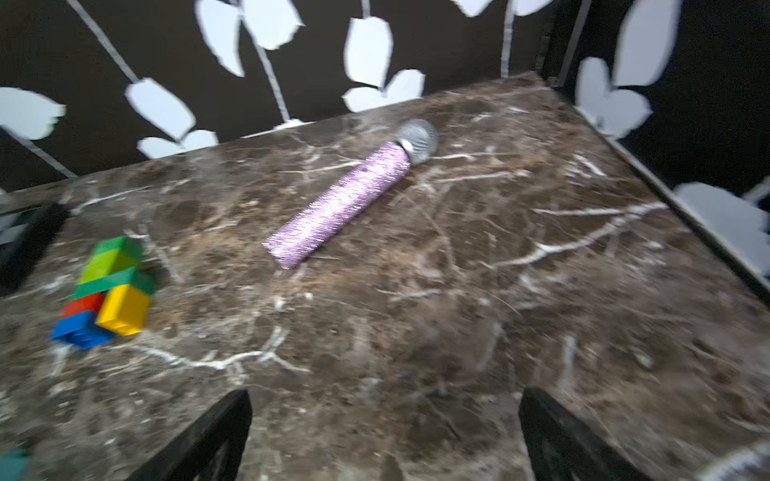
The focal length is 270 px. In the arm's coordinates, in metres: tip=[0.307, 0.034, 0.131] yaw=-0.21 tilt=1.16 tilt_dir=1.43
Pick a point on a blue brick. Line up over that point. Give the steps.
Blue brick: pixel (76, 329)
Where the gripper would land: (412, 444)
Gap right in the image ≈ -0.314 m
Gap up in the image ≈ 0.084 m
Image right, in the arm's axes = (cos(yaw), sin(yaw)) = (cos(-0.21), sin(-0.21)) = (0.978, -0.208)
Image up, in the arm's axes = (-sin(yaw), cos(yaw)) = (0.208, 0.978)
Move = gap right · image right + gap up · image up = -0.314 · (0.978, -0.208) + 0.084 · (0.208, 0.978) = (-0.290, 0.147) m
Goal = tip + move = (0.307, 0.034) + (-0.290, 0.147) = (0.017, 0.181) m
Distance to move = √((-0.290)² + 0.147²) = 0.325 m
Lined up already (within 0.02 m)? 0.325 ≥ 0.02, so no
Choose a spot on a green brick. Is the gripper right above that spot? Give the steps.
Green brick: pixel (129, 276)
Where the gripper would land: (412, 444)
Gap right in the image ≈ -0.289 m
Gap up in the image ≈ 0.138 m
Image right, in the arm's axes = (cos(yaw), sin(yaw)) = (cos(-0.21), sin(-0.21)) = (0.978, -0.208)
Image up, in the arm's axes = (-sin(yaw), cos(yaw)) = (0.208, 0.978)
Move = gap right · image right + gap up · image up = -0.289 · (0.978, -0.208) + 0.138 · (0.208, 0.978) = (-0.254, 0.195) m
Goal = tip + move = (0.307, 0.034) + (-0.254, 0.195) = (0.053, 0.229) m
Distance to move = √((-0.254)² + 0.195²) = 0.320 m
Lined up (within 0.02 m)? 0.320 ≥ 0.02, so no
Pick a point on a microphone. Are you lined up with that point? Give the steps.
Microphone: pixel (386, 166)
Where the gripper would land: (412, 444)
Gap right in the image ≈ -0.009 m
Gap up in the image ≈ 0.243 m
Image right, in the arm's axes = (cos(yaw), sin(yaw)) = (cos(-0.21), sin(-0.21)) = (0.978, -0.208)
Image up, in the arm's axes = (-sin(yaw), cos(yaw)) = (0.208, 0.978)
Move = gap right · image right + gap up · image up = -0.009 · (0.978, -0.208) + 0.243 · (0.208, 0.978) = (0.042, 0.240) m
Goal = tip + move = (0.307, 0.034) + (0.042, 0.240) = (0.349, 0.274) m
Distance to move = √(0.042² + 0.240²) = 0.244 m
Lined up (within 0.02 m)? 0.244 ≥ 0.02, so no
